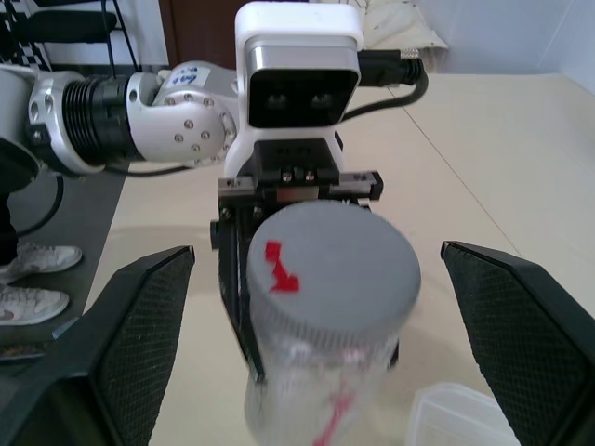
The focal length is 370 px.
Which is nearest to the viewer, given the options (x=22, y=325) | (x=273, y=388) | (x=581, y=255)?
(x=273, y=388)

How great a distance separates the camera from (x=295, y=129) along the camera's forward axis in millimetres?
159

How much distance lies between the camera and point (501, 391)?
2.99 inches

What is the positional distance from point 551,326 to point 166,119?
20.7 centimetres

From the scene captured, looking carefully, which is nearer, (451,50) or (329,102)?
(329,102)

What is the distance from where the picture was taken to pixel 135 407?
6.6 centimetres

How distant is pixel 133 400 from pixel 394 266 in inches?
2.49

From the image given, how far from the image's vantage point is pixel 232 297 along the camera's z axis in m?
0.13

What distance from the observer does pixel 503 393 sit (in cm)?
7.5

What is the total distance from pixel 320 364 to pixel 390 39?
1169 millimetres

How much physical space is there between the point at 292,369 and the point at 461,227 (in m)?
0.33

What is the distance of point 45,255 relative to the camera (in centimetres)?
109.4

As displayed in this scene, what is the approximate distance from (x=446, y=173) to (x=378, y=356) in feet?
1.28

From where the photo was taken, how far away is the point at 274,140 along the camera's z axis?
161mm

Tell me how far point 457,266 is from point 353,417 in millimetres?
64

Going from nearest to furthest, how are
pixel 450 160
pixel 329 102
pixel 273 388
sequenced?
pixel 273 388, pixel 329 102, pixel 450 160

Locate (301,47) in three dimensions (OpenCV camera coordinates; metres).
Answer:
(0.003, -0.059, 0.124)

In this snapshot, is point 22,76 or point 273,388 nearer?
point 273,388

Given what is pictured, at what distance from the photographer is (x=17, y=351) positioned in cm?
89.9

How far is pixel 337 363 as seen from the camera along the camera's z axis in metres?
0.09

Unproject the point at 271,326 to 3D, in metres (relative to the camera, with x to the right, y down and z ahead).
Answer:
(-0.005, 0.025, 0.087)

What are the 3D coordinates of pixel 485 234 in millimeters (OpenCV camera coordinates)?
(190, 13, 361)

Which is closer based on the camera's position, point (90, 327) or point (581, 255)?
point (90, 327)
